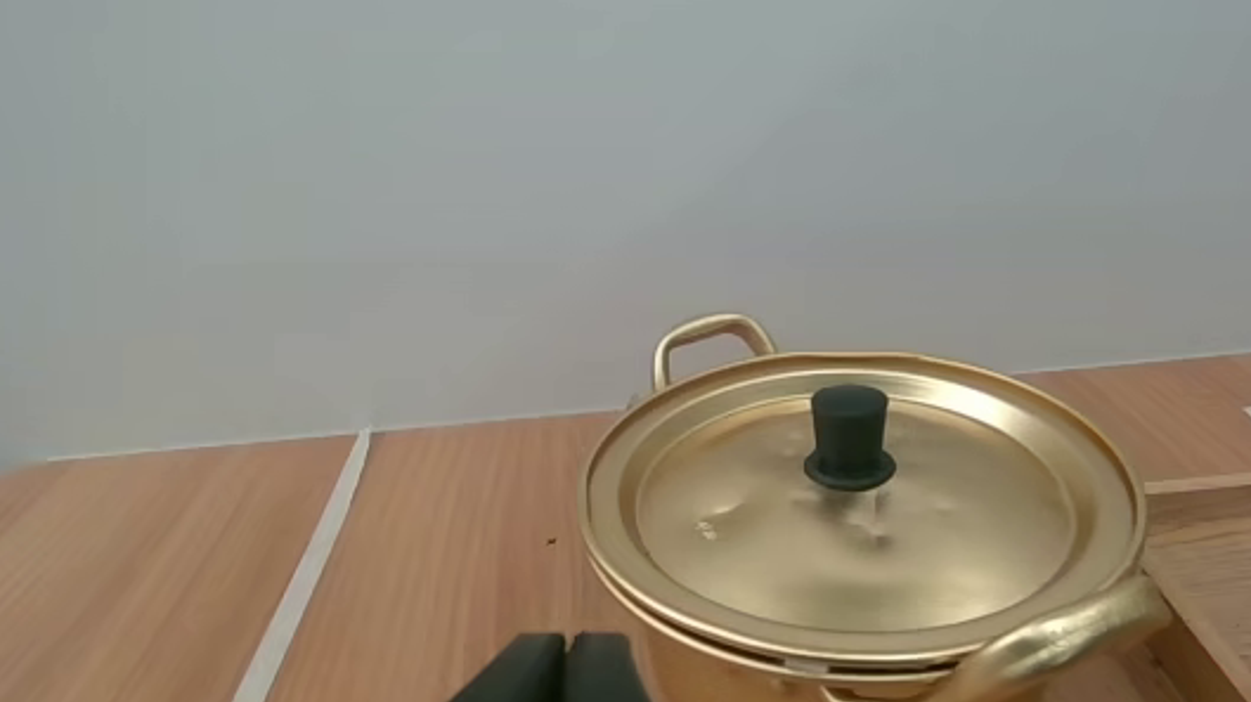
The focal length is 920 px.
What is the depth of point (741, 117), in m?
0.43
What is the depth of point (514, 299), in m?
0.47
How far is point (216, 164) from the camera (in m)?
0.42
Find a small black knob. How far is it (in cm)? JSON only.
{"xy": [847, 438], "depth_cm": 27.2}
